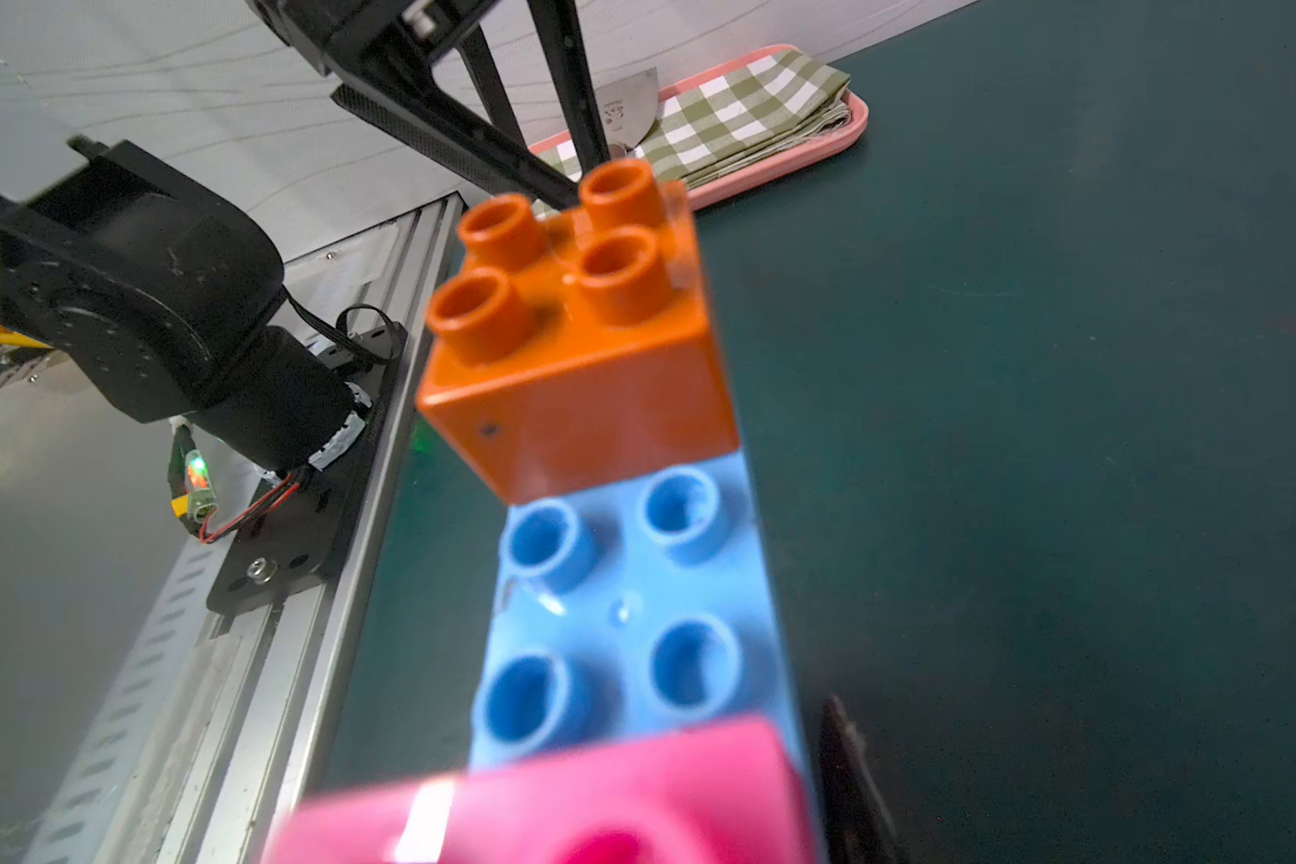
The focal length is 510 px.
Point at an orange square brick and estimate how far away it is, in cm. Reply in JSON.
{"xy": [576, 389], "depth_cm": 6.8}
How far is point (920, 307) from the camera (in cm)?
26.9
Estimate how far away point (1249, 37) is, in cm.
33.9
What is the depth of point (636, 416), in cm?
7.1
